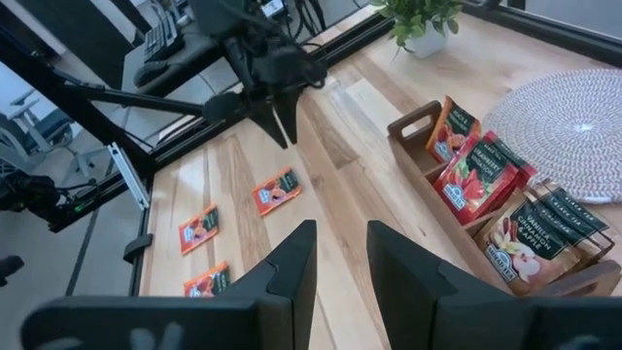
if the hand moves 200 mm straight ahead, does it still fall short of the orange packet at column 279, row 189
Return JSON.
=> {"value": true}
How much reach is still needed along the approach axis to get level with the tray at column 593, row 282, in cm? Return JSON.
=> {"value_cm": 8.3}
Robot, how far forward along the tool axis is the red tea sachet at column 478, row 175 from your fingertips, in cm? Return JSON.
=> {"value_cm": 18.5}
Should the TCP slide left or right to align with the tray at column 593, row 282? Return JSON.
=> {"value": "right"}
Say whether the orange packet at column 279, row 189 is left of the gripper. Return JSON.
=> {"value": true}
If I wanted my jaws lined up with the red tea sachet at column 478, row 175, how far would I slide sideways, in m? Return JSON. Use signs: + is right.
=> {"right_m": 0.147}
